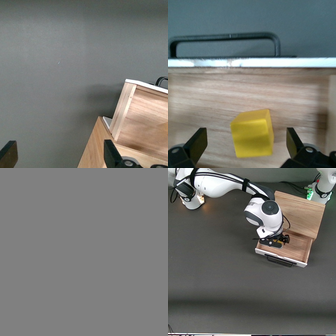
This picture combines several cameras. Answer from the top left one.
1. Quick sanity check: is the drawer at 142,115 closer than 800 mm to the end effector tips?
A: No
B: Yes
B
